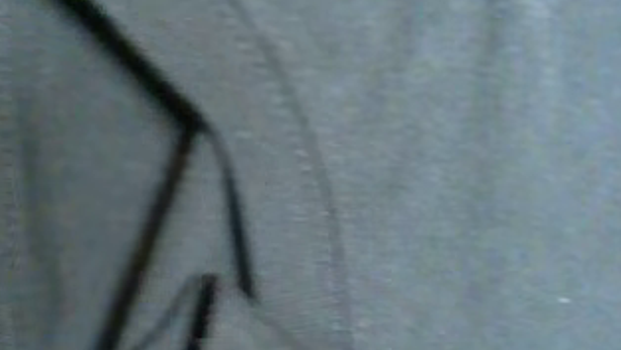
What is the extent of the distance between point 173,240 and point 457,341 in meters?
0.07

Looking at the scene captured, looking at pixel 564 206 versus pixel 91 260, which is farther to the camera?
pixel 564 206

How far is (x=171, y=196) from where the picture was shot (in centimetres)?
11.8

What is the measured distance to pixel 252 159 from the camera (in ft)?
0.42

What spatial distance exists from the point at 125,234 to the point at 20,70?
1.37 inches

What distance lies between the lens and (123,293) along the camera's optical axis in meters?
0.11

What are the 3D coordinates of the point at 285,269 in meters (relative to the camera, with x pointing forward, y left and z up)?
(0.127, 0.005, -0.019)

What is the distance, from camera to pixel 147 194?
0.12 meters

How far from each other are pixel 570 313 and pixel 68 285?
0.396 ft

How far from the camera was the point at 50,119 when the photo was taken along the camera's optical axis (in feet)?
0.36

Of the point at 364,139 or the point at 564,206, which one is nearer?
the point at 364,139

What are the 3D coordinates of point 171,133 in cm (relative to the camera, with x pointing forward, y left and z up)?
(12.1, 2.7, 0.8)

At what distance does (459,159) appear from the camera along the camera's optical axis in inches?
6.15

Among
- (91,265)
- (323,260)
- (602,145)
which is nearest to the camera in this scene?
(91,265)

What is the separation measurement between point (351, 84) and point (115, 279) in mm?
67

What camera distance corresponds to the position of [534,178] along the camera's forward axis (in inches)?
6.58

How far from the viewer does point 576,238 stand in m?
0.17

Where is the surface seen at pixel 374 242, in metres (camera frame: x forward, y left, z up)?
(0.139, -0.013, -0.014)

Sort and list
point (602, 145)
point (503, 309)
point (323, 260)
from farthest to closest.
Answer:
point (602, 145)
point (503, 309)
point (323, 260)

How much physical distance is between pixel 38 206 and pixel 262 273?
4.4cm

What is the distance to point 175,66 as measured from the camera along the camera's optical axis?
0.402ft

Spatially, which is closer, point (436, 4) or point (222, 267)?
point (222, 267)

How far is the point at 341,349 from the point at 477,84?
7.3cm
